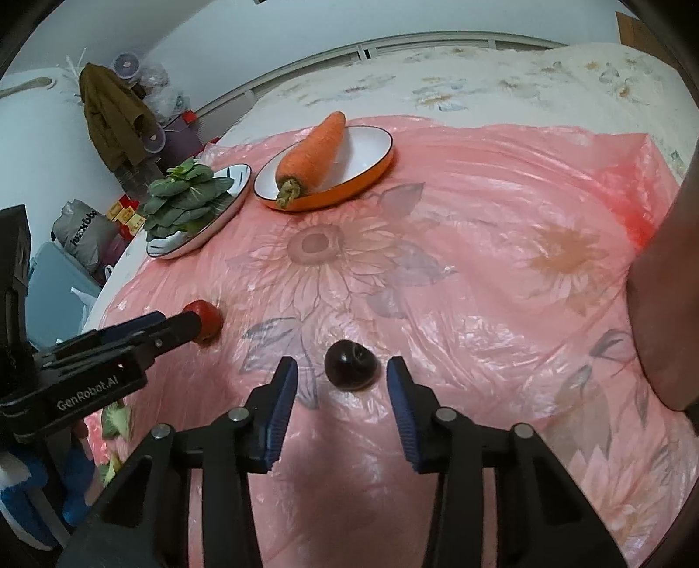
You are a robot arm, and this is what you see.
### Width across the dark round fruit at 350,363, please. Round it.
~1 inch

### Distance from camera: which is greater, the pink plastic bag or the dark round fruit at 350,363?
the pink plastic bag

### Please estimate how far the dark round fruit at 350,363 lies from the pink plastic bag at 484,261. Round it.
~4 inches

